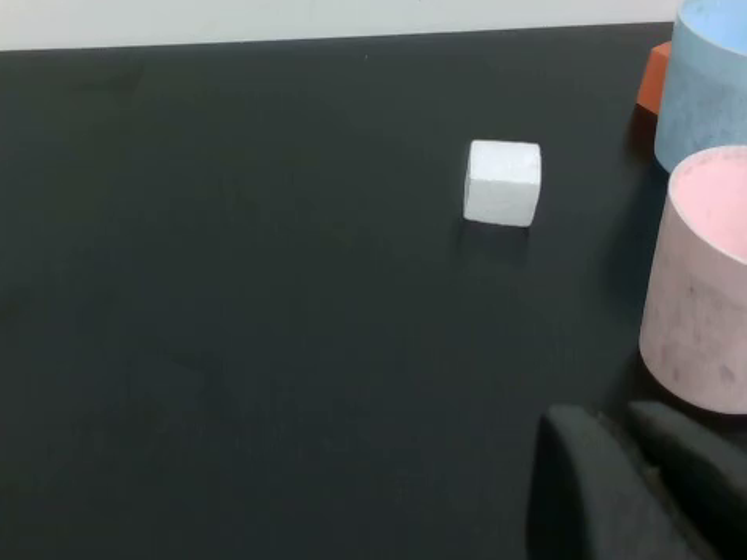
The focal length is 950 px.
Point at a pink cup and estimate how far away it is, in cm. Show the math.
Pixel: (703, 281)
Edges: (692, 154), (692, 403)
Apparent size = 403 − 154 = 249 px
Physical size ≈ 10.0 cm
Distance = focal length × physical size / apparent size = 950 × 10.0 / 249 = 38.2 cm
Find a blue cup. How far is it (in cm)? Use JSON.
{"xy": [703, 74], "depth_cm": 46.0}
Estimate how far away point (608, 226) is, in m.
0.480
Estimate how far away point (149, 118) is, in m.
0.565
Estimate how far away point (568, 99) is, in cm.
57.3
